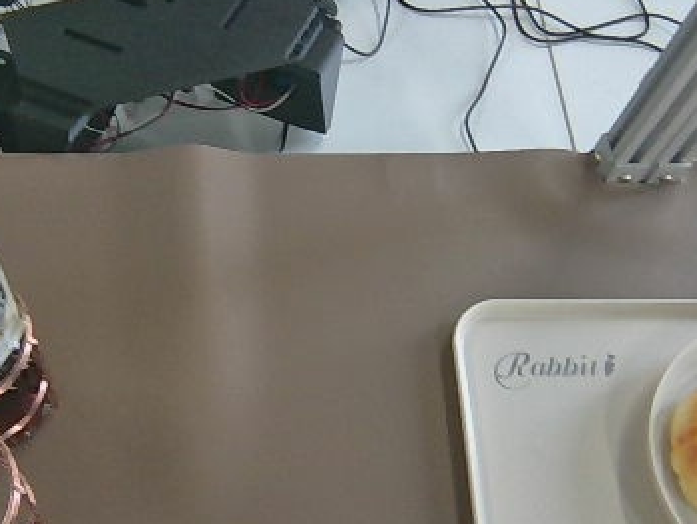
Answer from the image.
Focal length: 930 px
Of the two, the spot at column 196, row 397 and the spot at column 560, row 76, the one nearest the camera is the spot at column 196, row 397.
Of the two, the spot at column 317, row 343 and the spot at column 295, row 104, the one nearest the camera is the spot at column 317, row 343.
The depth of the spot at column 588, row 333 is 66 cm.
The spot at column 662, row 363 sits 66 cm from the camera.
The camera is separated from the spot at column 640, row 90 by 68 cm.
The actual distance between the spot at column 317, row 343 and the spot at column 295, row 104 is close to 27 cm.
